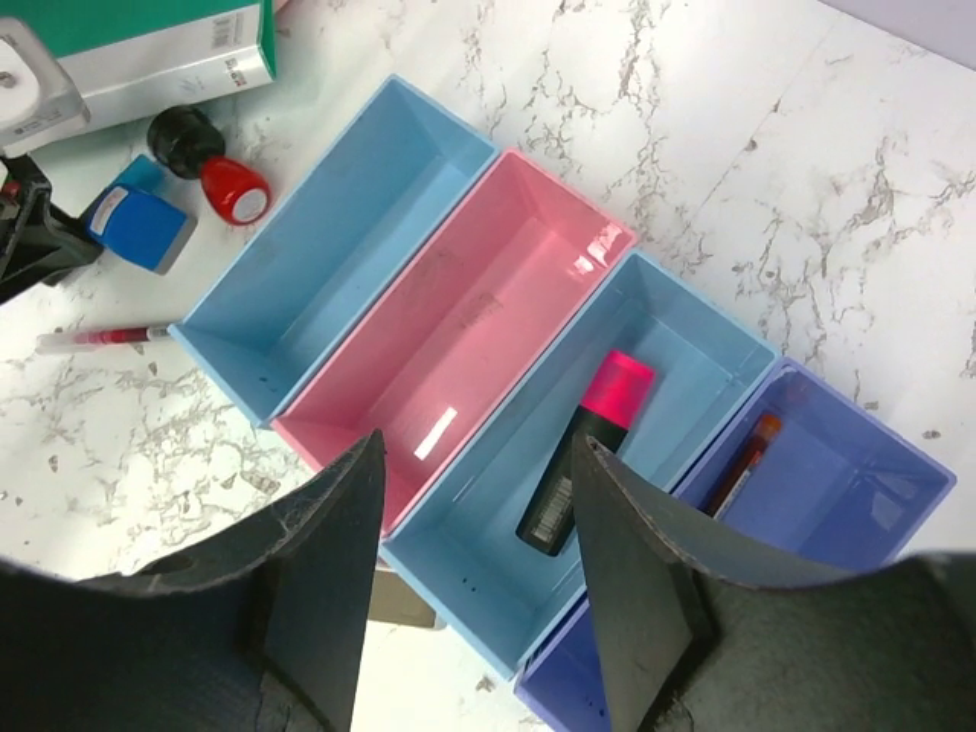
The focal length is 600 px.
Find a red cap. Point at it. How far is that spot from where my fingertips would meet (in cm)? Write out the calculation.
Where the fingertips would meet: pixel (477, 450), depth ~ 14.9 cm
Red cap: pixel (618, 389), depth ~ 29.1 cm
Ahead = object depth - fingertip depth = 29.1 - 14.9 = 14.2 cm
Right of the fingertips ~ 6.7 cm
Down from the fingertips ~ -1.0 cm
Straight-line distance = sqrt(ahead**2 + right**2 + down**2) = sqrt(14.2**2 + 6.7**2 + (-1.0)**2) = 15.7 cm
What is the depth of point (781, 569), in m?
0.067
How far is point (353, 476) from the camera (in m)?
0.115
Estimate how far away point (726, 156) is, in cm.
32.1
